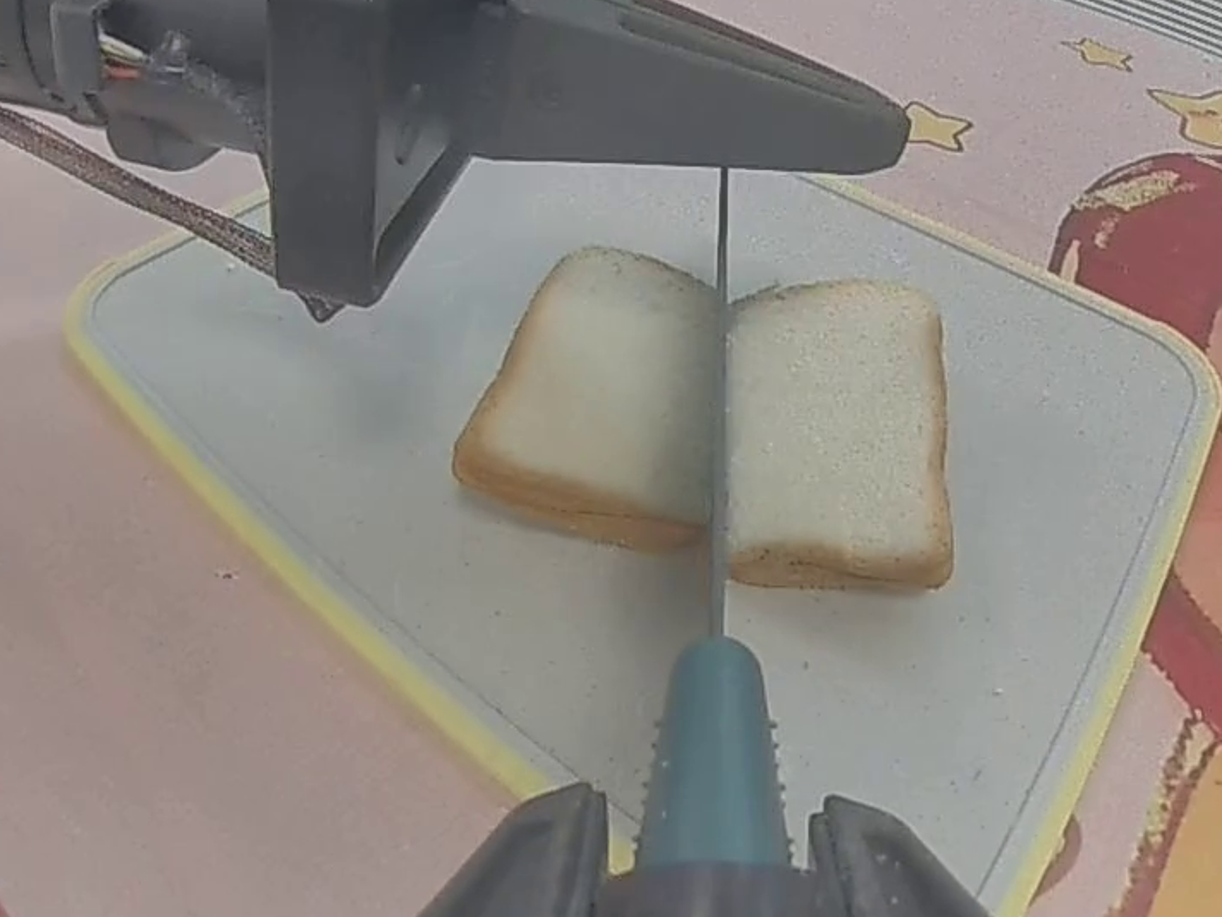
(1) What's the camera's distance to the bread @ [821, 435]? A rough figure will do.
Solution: about 18 cm
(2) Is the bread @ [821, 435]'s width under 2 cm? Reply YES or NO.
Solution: NO
